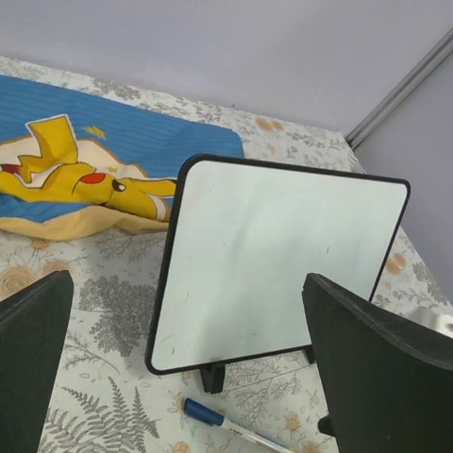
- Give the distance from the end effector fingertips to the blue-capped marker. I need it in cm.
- 29 centimetres
